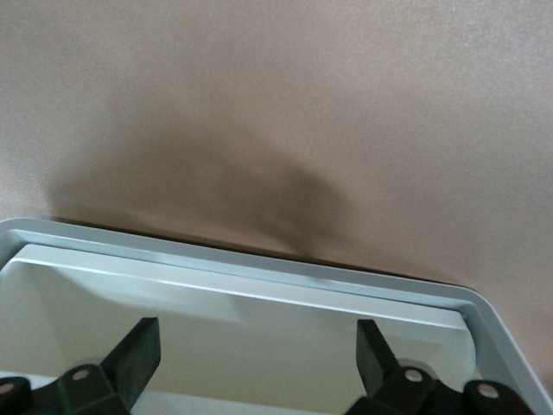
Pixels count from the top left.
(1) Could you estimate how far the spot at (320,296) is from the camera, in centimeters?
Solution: About 18 cm.
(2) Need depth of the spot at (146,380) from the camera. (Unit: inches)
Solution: About 5 in.
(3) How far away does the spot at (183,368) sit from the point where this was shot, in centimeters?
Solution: About 22 cm.
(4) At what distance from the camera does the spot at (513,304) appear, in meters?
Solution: About 0.20 m.
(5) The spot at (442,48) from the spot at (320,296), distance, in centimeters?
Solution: About 13 cm.
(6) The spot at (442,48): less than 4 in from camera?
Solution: No.
